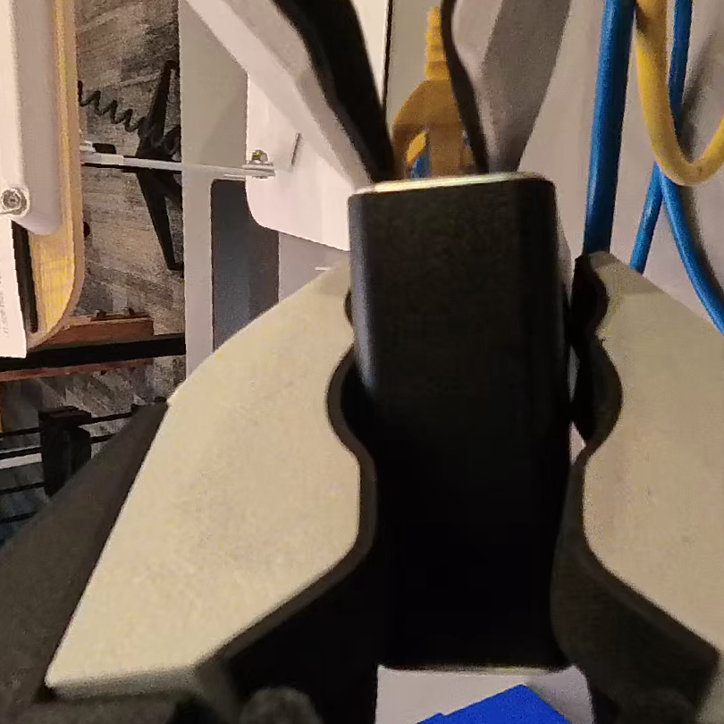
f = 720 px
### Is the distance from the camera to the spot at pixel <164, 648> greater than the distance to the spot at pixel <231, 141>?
No

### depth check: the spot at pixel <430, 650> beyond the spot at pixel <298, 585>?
Yes

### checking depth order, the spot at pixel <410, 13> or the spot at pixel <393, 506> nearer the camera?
spot at pixel <393, 506>

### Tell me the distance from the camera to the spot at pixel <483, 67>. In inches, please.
3.2

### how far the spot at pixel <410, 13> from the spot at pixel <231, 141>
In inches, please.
9.3

